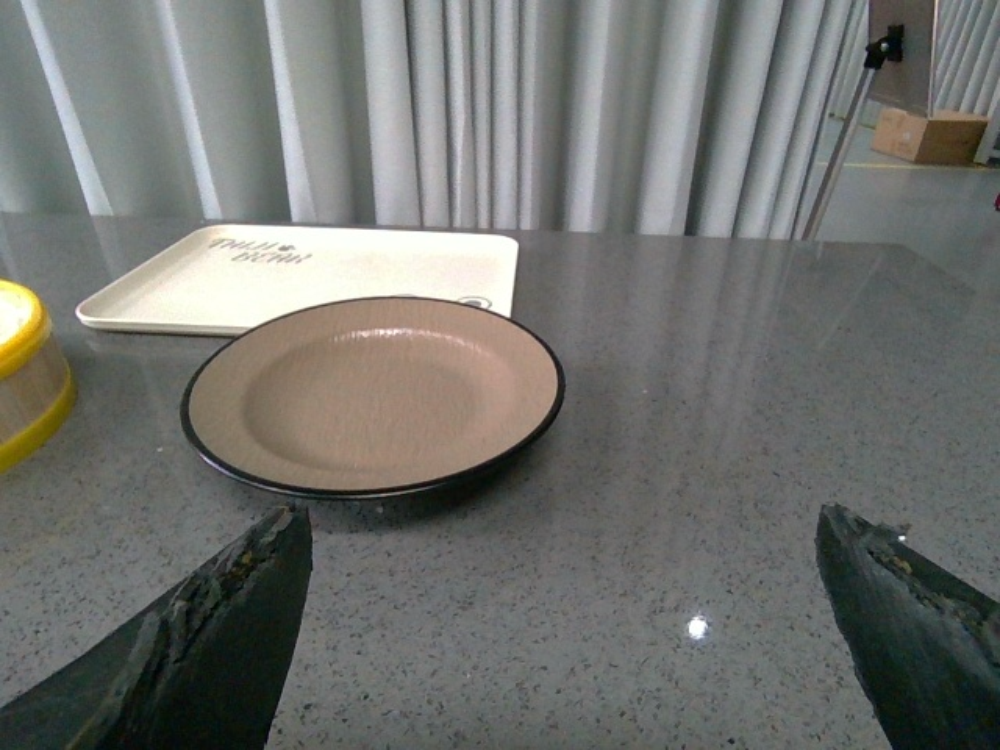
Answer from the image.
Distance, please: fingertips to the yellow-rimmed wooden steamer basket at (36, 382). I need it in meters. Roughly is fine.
About 0.41 metres.

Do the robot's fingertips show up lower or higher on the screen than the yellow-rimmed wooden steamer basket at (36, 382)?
Lower.

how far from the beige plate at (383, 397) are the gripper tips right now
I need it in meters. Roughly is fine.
About 0.31 metres.

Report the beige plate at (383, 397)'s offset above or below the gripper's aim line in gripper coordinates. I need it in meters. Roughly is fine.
Down: 0.14 metres.

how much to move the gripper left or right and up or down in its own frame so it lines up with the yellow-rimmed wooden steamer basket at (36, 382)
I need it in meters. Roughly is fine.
Left: 0.30 metres; down: 0.12 metres.

